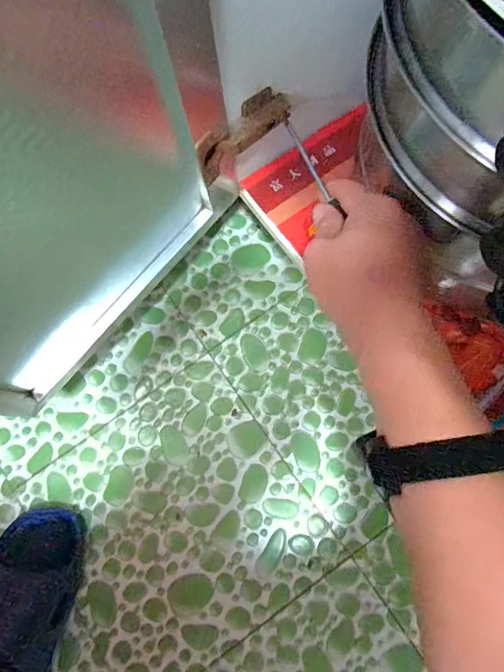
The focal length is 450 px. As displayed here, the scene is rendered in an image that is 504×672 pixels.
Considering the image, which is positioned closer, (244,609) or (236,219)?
(244,609)

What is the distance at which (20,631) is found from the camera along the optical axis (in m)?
0.483

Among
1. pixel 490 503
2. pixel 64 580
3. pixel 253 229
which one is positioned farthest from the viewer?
pixel 253 229

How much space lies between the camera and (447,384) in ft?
0.871

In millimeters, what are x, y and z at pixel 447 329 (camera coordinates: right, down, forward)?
(192, -7, 442)

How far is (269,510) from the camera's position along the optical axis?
53.5cm

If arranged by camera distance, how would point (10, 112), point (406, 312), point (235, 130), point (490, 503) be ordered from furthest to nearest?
point (10, 112)
point (235, 130)
point (406, 312)
point (490, 503)

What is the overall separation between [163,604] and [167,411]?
0.220m

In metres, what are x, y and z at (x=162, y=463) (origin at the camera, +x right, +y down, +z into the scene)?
(-0.111, 0.157, 0.555)

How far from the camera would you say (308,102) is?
17.72 inches

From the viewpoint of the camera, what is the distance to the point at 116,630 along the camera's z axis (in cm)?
51.4

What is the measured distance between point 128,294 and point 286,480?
0.286 m

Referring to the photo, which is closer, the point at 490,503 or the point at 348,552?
the point at 490,503

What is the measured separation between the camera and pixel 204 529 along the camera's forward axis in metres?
0.536

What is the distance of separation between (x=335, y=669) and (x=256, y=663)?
86mm

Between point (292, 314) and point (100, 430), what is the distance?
0.287 metres

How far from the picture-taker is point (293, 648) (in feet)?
1.646

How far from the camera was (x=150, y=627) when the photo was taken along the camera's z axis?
1.679 ft

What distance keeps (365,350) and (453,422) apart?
0.221 ft

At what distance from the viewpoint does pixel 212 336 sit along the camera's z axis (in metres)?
0.589

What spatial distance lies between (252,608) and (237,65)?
0.548 meters

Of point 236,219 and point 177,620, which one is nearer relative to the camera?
point 177,620

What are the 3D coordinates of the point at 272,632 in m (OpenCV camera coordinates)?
(0.023, 0.335, 0.507)
